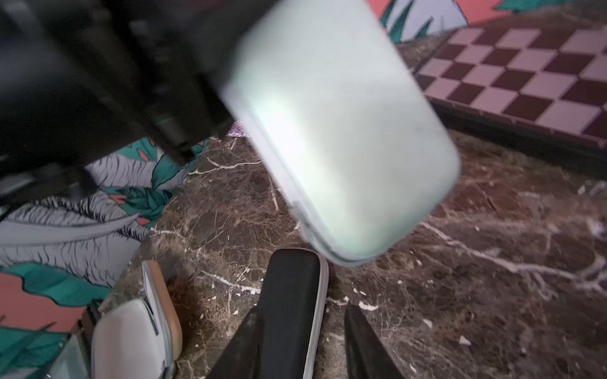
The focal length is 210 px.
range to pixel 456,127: 28.3 cm
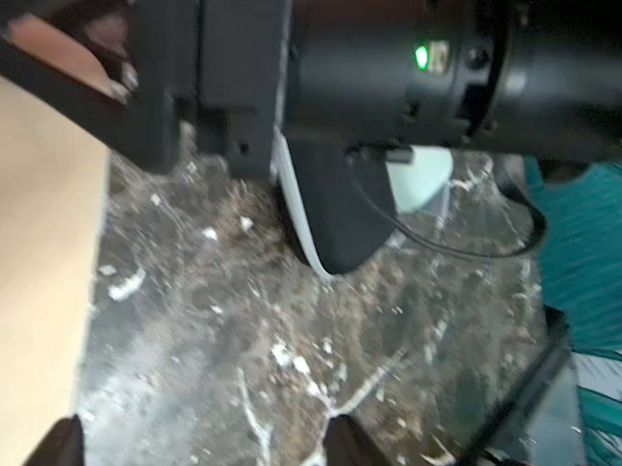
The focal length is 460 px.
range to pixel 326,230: 28.1 cm
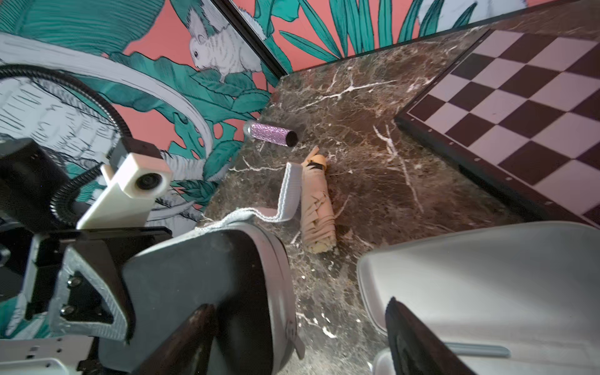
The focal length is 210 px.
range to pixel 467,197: 23.2 cm
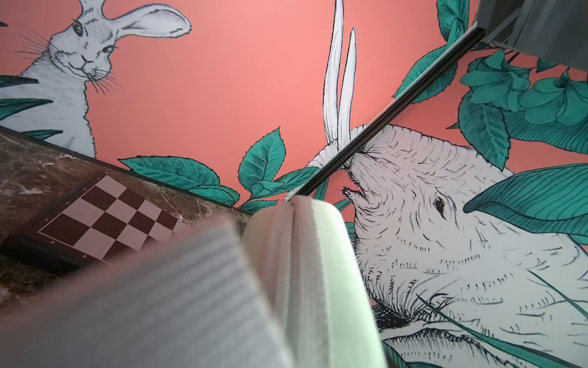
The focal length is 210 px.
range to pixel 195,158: 51.2 cm
